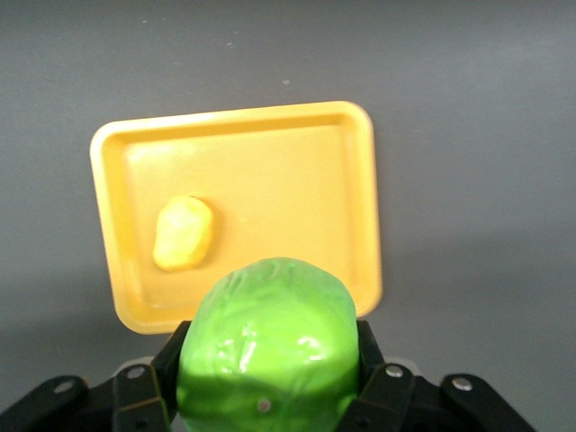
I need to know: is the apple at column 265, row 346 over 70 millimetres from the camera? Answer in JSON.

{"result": true}

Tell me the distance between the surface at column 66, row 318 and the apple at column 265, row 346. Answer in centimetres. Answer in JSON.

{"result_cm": 45.9}

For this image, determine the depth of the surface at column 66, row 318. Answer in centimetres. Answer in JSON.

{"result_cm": 45.6}

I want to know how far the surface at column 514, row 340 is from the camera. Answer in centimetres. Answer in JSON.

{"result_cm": 46.9}

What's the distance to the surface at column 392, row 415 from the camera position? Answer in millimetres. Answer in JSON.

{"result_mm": 86}

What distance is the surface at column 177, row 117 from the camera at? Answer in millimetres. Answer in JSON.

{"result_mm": 397}

